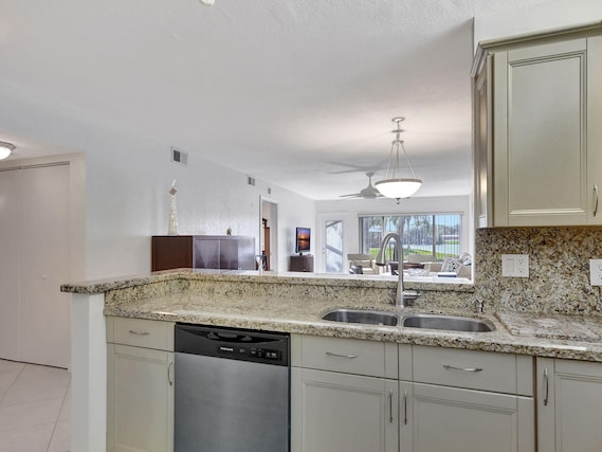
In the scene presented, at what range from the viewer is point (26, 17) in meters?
1.89

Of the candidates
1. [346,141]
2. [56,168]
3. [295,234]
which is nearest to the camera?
[56,168]

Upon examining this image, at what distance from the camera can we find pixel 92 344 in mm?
1911

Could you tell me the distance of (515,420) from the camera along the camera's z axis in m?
1.37

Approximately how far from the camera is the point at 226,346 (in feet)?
5.72

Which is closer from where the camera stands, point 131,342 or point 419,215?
point 131,342

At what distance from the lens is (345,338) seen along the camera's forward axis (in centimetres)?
158

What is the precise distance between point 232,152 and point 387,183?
79.0 inches

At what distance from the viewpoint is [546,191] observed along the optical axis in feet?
5.32

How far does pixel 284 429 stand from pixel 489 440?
2.68ft

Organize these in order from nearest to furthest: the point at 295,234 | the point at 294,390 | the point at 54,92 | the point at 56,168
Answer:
the point at 294,390
the point at 54,92
the point at 56,168
the point at 295,234

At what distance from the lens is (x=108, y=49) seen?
2.20m

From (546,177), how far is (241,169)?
15.6 ft

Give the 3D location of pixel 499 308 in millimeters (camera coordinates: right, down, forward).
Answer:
(1008, 419, 1923)

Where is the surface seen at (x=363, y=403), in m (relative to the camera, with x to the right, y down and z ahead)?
(0.26, 0.73, 1.55)

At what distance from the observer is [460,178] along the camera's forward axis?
275 inches

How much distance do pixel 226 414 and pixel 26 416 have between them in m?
1.90

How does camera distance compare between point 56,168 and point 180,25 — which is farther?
point 56,168

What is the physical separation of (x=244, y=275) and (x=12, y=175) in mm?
3085

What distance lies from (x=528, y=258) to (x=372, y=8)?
4.85 ft

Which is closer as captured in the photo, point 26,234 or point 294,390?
point 294,390

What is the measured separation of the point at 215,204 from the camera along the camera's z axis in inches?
207

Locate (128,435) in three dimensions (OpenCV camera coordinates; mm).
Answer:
(-901, 1093, 1912)
